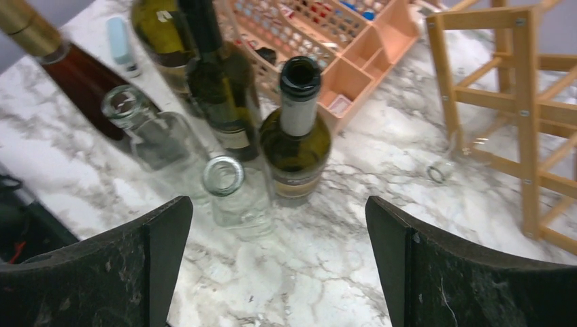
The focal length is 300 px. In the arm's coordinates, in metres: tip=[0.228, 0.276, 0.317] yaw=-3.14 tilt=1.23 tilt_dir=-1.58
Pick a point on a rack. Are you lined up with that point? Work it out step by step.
Rack: at (525, 107)
Going straight down, the gripper lands at: (284, 250)
Offset right in the picture ~ 0.272 m
Offset up in the picture ~ 0.140 m
Picture right, in the arm's axes = (cos(yaw), sin(yaw)) = (cos(-3.14), sin(-3.14)) = (-1.000, -0.002)
Picture up, in the arm's axes = (-sin(yaw), cos(yaw)) = (0.002, -1.000)
Move = offset right * picture right + offset up * picture up = 0.272 * (-1.000, -0.002) + 0.140 * (0.002, -1.000) = (-0.272, -0.141) m
Goal = tip + move = (0.228, 0.276) + (-0.272, -0.141) = (-0.044, 0.135) m
Distance to move = sqrt((-0.272)**2 + (-0.141)**2) = 0.306 m
Lined up (within 0.02 m)? 0.306 >= 0.02, so no
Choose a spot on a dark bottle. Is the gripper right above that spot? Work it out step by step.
Dark bottle: at (85, 78)
Going straight down, the gripper lands at: (284, 250)
Offset right in the picture ~ -0.170 m
Offset up in the picture ~ 0.125 m
Picture right, in the arm's axes = (cos(yaw), sin(yaw)) = (cos(-3.14), sin(-3.14)) = (-1.000, -0.002)
Picture up, in the arm's axes = (-sin(yaw), cos(yaw)) = (0.002, -1.000)
Move = offset right * picture right + offset up * picture up = -0.170 * (-1.000, -0.002) + 0.125 * (0.002, -1.000) = (0.170, -0.125) m
Goal = tip + move = (0.228, 0.276) + (0.170, -0.125) = (0.398, 0.151) m
Distance to move = sqrt(0.170**2 + (-0.125)**2) = 0.211 m
Lined up (within 0.02 m)? 0.211 >= 0.02, so no
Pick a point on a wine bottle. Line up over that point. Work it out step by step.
Wine bottle: at (295, 133)
Going straight down, the gripper lands at: (284, 250)
Offset right in the picture ~ 0.011 m
Offset up in the picture ~ 0.075 m
Picture right, in the arm's axes = (cos(yaw), sin(yaw)) = (cos(-3.14), sin(-3.14)) = (-1.000, -0.002)
Picture up, in the arm's axes = (-sin(yaw), cos(yaw)) = (0.002, -1.000)
Move = offset right * picture right + offset up * picture up = 0.011 * (-1.000, -0.002) + 0.075 * (0.002, -1.000) = (-0.011, -0.075) m
Goal = tip + move = (0.228, 0.276) + (-0.011, -0.075) = (0.217, 0.201) m
Distance to move = sqrt((-0.011)**2 + (-0.075)**2) = 0.076 m
Already lined up (within 0.02 m)? 0.076 >= 0.02, so no
